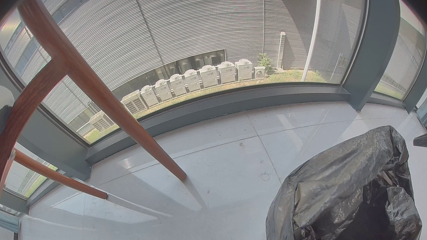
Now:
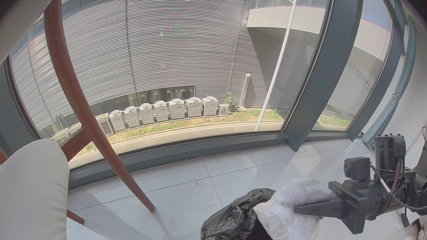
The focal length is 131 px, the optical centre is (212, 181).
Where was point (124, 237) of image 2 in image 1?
[152, 211]
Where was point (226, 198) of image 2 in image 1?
[281, 164]
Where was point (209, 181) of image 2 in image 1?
[257, 141]
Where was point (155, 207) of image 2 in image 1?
[188, 176]
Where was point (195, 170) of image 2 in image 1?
[238, 127]
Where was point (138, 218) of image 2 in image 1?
[168, 189]
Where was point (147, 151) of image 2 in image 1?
[176, 108]
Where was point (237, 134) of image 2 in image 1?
[288, 84]
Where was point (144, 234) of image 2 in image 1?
[175, 208]
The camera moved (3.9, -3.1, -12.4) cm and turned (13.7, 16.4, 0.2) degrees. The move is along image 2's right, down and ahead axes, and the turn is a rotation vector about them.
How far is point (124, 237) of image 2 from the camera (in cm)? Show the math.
Same point in image 1: (152, 211)
Lens distortion: too large to triangulate
Depth by eye ≈ 41.5 cm
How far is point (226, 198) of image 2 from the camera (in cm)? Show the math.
Same point in image 1: (281, 164)
Lens distortion: too large to triangulate
Depth by eye ≈ 56.1 cm
